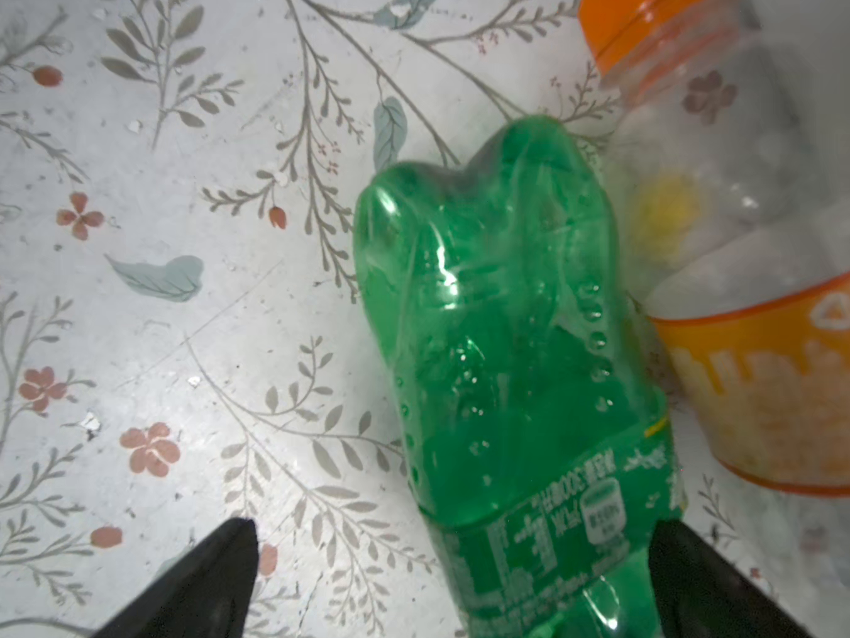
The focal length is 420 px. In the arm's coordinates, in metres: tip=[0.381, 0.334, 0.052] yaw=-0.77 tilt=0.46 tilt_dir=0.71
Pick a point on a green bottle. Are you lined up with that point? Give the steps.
Green bottle: at (547, 484)
Where the gripper would land: (451, 542)
Gap right in the image ≈ 0.021 m
Gap up in the image ≈ 0.012 m
Image right, in the arm's axes = (cos(yaw), sin(yaw)) = (cos(-0.77), sin(-0.77)) = (0.718, -0.696)
Image up, in the arm's axes = (-sin(yaw), cos(yaw)) = (0.696, 0.718)
Move = gap right × image right + gap up × image up = 0.021 × (0.718, -0.696) + 0.012 × (0.696, 0.718) = (0.023, -0.006) m
Goal = tip + move = (0.381, 0.334) + (0.023, -0.006) = (0.404, 0.328) m
Length of the move = √(0.023² + (-0.006)²) = 0.024 m
Lined up (within 0.02 m)? 0.024 ≥ 0.02, so no
